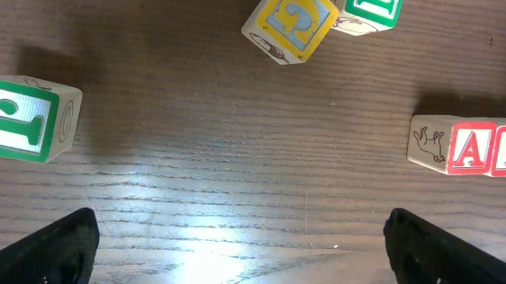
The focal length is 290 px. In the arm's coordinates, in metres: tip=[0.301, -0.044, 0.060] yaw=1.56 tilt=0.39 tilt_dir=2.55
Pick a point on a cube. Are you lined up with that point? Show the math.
Cube: pixel (468, 149)
Going straight down, the gripper lands at: (208, 165)
Gap right in the picture ≈ 0.141 m
Gap up in the picture ≈ 0.011 m
Picture right, in the arm's axes = (cos(yaw), sin(yaw)) = (cos(1.56), sin(1.56)) = (0.011, 1.000)
Picture up, in the arm's axes = (-sin(yaw), cos(yaw)) = (-1.000, 0.011)
Move = gap right × picture right + gap up × picture up = 0.141 × (0.011, 1.000) + 0.011 × (-1.000, 0.011) = (-0.009, 0.141) m
Goal = tip + move = (0.301, -0.044) + (-0.009, 0.141) = (0.292, 0.097) m
Length of the move = √((-0.009)² + 0.141²) = 0.141 m
Lined up (within 0.02 m)? 0.141 ≥ 0.02, so no
